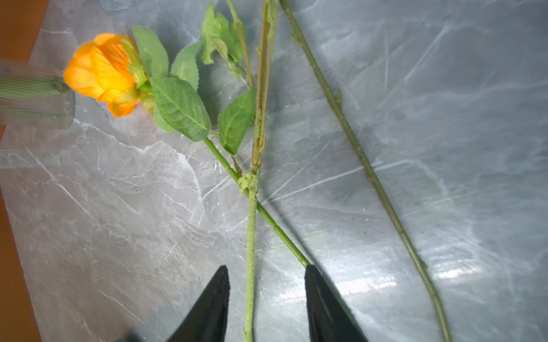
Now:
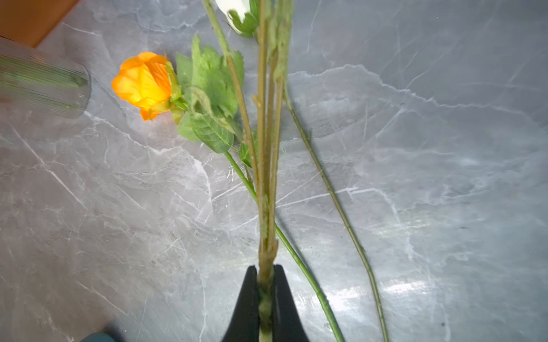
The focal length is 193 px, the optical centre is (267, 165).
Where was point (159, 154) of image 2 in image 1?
[144, 152]
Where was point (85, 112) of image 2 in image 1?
[74, 120]
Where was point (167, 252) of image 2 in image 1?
[168, 259]
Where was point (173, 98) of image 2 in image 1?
[138, 84]
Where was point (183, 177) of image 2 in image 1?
[170, 175]
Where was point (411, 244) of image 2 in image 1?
[476, 238]
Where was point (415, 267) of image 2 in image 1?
[485, 271]
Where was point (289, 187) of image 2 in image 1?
[288, 172]
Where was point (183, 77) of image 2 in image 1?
[145, 55]
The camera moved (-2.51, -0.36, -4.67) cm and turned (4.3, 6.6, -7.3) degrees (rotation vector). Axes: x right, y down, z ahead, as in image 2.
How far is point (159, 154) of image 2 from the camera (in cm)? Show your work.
Same point in image 1: (144, 152)
Lens distortion: small
Corrected for the turn = (144, 152) rotated by (-4.3, -6.6, 7.3) degrees = (113, 148)
Disparity in x = 113 - 159 = -46 px
Pixels from centre = 113 - 267 = -154 px
Depth = (focal length * move right - pixels from centre * move ahead) / disparity = (193 * (-2.51) - (-154) * (-4.67)) / (-46) = (-484.43 - 719.18) / (-46) = -1203.61 / (-46) = 26.2 cm
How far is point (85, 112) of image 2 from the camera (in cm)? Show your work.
Same point in image 1: (74, 120)
Lens distortion: small
Corrected for the turn = (74, 120) rotated by (-4.3, -6.6, 7.3) degrees = (36, 102)
Disparity in x = 36 - 85 = -49 px
Pixels from centre = 36 - 267 = -231 px
Depth = (focal length * move right - pixels from centre * move ahead) / disparity = (193 * (-2.51) - (-231) * (-4.67)) / (-49) = (-484.43 - 1078.77) / (-49) = -1563.2 / (-49) = 31.9 cm
